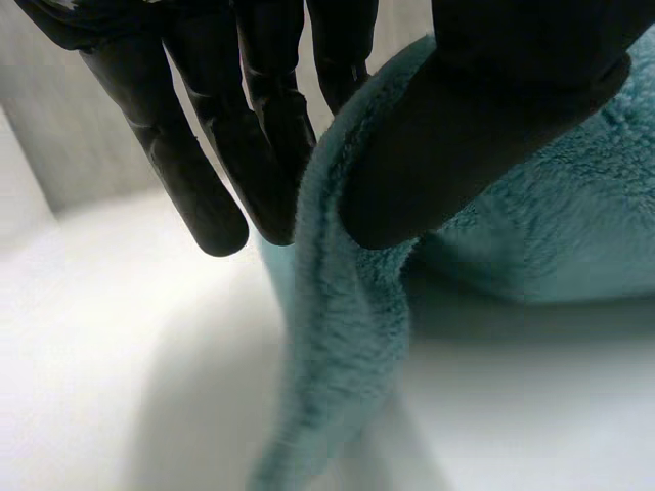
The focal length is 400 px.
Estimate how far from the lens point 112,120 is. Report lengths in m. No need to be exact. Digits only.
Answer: 0.59
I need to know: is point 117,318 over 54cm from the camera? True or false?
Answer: false
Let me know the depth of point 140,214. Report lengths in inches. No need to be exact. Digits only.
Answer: 20
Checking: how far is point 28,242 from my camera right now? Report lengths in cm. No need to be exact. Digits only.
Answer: 48
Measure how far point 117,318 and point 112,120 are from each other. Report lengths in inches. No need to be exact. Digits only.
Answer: 16
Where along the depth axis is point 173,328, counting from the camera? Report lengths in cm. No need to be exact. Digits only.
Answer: 29
